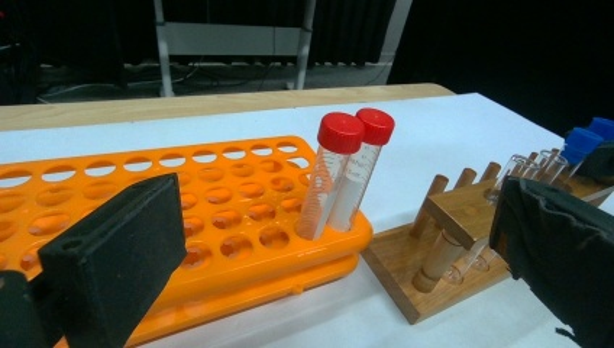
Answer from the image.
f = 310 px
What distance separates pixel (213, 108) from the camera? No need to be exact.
I'd estimate 43 cm.
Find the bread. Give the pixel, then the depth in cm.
I'd need a view that shows the bread, and this one doesn't.
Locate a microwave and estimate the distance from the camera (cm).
I'd need a view that shows the microwave, and this one doesn't.
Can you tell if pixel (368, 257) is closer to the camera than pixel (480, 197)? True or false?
false
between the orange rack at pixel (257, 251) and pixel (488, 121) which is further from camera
I'd go with pixel (488, 121).
